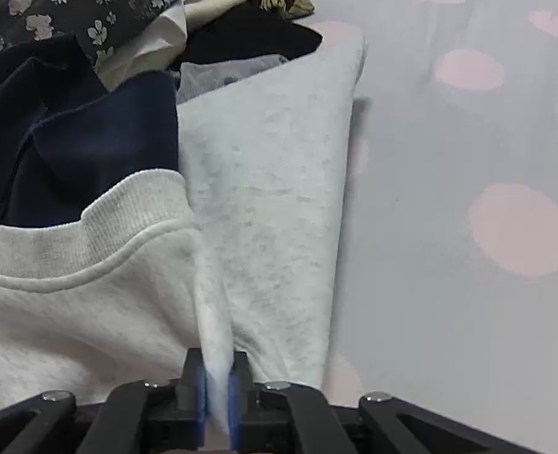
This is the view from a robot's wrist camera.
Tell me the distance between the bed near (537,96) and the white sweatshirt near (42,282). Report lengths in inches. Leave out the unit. 14.6
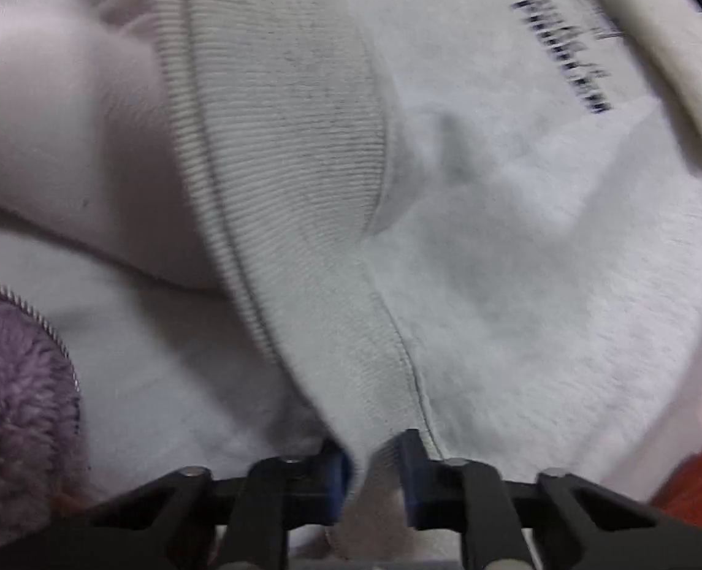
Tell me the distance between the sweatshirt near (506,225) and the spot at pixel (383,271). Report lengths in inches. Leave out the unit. 2.3
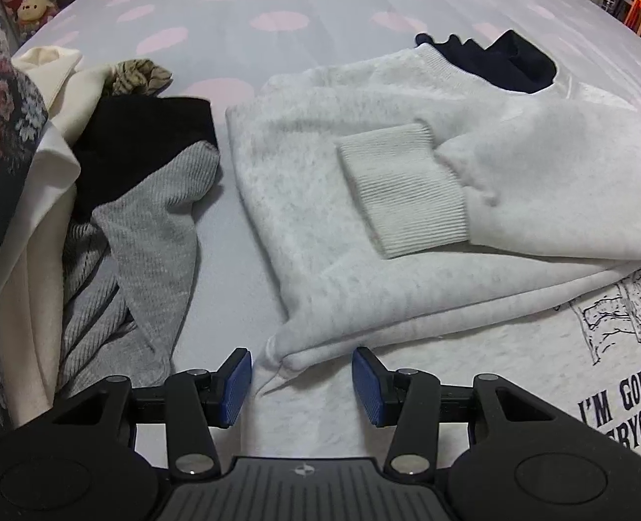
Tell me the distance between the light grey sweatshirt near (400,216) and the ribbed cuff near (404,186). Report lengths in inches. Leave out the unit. 0.8
